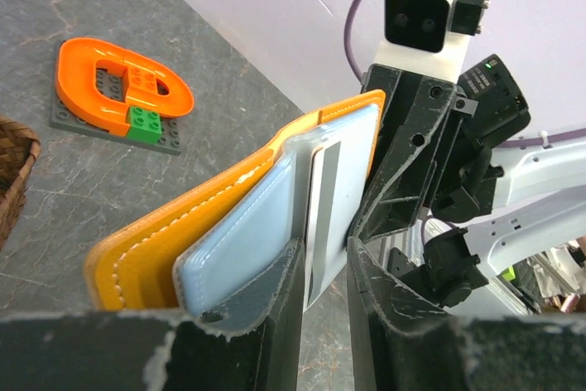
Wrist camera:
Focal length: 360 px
Is the basket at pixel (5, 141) leftward or rightward of the gripper? left
49 mm forward along the gripper axis — would that still leave it short of the basket? yes
